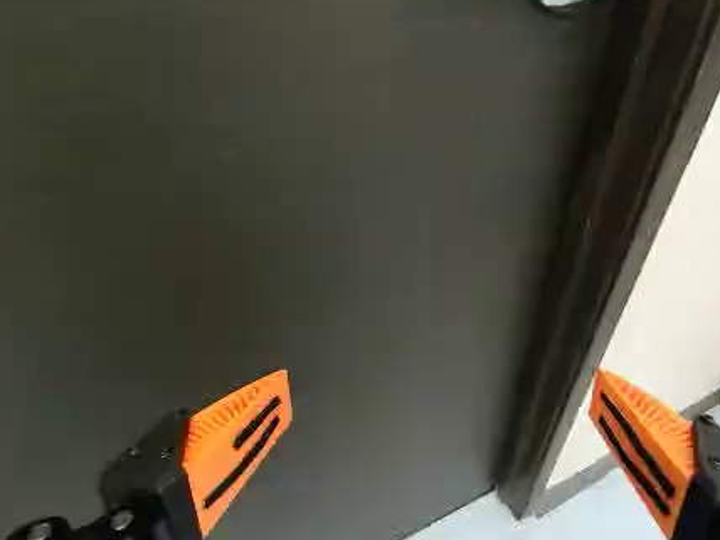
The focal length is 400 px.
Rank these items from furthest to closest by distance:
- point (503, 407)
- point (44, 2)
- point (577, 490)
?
1. point (577, 490)
2. point (503, 407)
3. point (44, 2)

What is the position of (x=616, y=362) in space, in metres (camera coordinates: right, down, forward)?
(0.391, 0.141, 0.550)

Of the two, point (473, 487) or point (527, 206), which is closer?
point (527, 206)

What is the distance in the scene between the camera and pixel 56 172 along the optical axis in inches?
10.82

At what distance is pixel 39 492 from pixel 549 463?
2.270 feet

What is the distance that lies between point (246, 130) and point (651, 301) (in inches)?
20.90

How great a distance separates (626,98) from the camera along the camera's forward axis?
33.2 centimetres

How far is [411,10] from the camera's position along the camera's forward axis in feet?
0.92

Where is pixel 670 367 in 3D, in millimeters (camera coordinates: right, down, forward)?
(572, 180, 645)

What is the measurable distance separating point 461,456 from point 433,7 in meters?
0.68

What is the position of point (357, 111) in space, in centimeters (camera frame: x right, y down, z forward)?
(0.0, -11.7, 30.6)

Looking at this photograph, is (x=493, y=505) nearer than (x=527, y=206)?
No

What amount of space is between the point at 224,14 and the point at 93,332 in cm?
24.2

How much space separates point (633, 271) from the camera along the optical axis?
0.40 metres

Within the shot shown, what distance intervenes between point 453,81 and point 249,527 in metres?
0.59

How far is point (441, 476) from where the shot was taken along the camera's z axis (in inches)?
27.66

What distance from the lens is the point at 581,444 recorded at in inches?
26.99

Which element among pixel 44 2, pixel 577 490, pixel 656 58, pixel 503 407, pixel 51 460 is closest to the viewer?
pixel 44 2

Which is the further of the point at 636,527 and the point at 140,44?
the point at 636,527

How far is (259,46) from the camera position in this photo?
26.8cm

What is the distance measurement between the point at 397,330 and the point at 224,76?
28.6 cm

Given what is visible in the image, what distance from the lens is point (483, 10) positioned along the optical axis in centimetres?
29.3

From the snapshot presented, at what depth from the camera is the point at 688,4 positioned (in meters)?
0.27
